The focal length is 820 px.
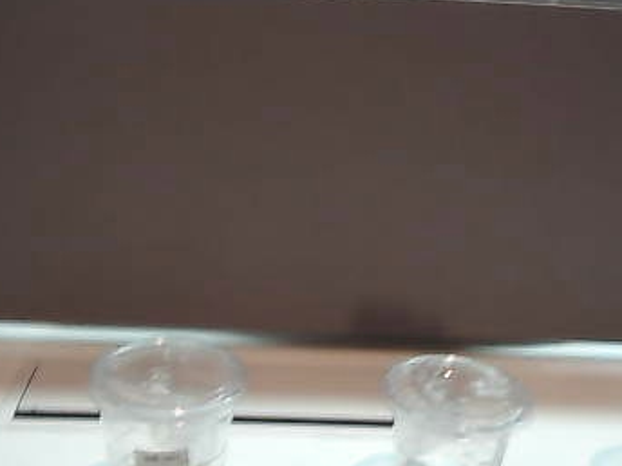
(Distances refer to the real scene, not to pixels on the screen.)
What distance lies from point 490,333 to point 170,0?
426 millimetres

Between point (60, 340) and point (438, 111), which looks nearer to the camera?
point (438, 111)

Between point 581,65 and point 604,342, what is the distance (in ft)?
0.916

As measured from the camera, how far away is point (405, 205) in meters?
0.738

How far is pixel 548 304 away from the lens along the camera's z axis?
2.593 feet

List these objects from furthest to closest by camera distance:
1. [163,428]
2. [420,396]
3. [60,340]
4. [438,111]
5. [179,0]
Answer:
1. [60,340]
2. [438,111]
3. [179,0]
4. [420,396]
5. [163,428]

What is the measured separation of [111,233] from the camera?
2.378 ft

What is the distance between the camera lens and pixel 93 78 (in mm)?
671

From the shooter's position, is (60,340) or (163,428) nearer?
(163,428)

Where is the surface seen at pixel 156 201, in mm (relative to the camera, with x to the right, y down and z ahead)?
(-136, -28, 717)

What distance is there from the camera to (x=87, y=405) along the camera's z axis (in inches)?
26.28

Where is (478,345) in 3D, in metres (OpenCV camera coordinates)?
(0.167, 0.113, 0.824)

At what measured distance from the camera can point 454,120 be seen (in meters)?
0.711

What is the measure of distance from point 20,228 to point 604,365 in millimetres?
568

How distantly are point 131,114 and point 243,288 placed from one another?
189mm

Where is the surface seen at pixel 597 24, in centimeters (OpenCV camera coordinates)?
(23.4, -17.1, 69.1)

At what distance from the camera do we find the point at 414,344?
2.656 feet

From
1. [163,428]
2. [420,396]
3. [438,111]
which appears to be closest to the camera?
[163,428]

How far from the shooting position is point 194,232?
731mm

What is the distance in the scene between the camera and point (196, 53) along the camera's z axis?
0.671 meters

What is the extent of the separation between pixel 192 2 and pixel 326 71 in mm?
122

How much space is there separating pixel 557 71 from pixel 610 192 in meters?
0.125

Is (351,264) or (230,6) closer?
(230,6)
